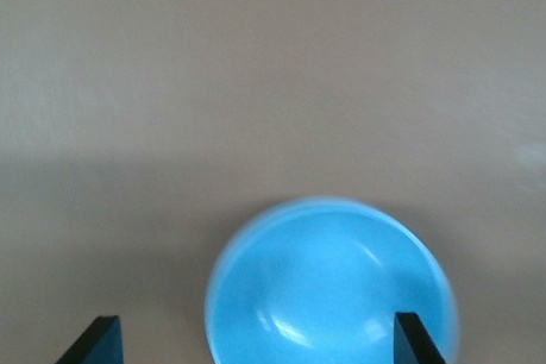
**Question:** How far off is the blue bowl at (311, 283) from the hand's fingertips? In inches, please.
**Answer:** about 5.6 in

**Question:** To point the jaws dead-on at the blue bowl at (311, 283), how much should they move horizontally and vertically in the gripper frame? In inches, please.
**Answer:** right 1.0 in; down 1.5 in

